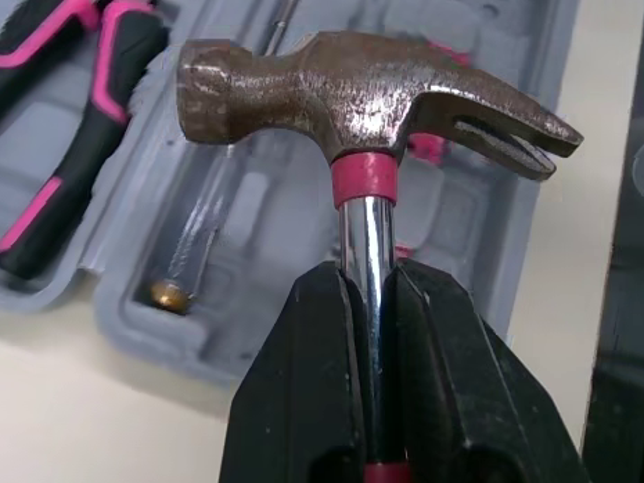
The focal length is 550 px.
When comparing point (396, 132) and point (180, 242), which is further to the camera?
point (180, 242)

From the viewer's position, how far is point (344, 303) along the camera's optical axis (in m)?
0.079

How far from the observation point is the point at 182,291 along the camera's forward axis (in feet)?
0.525

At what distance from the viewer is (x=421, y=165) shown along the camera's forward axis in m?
0.176

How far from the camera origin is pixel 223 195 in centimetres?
17.1

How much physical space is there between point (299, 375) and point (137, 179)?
0.116 metres

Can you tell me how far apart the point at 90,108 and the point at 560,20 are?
0.166 metres

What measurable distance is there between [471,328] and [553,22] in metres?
0.168

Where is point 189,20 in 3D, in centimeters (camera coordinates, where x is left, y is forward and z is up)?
(4.5, 18.0, 7.4)

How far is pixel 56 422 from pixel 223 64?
12.1cm

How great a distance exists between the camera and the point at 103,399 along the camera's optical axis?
0.542 ft

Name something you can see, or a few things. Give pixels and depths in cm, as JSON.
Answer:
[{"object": "hammer", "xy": [359, 100], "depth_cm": 10.4}]

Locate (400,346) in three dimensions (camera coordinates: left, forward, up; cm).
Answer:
(-1.2, 8.2, -1.6)

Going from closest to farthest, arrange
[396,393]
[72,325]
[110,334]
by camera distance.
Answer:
[396,393], [110,334], [72,325]

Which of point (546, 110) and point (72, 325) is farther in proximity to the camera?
point (72, 325)

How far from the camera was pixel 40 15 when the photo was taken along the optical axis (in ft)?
0.566

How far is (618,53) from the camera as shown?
8.79 inches

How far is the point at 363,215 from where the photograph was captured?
0.100 meters
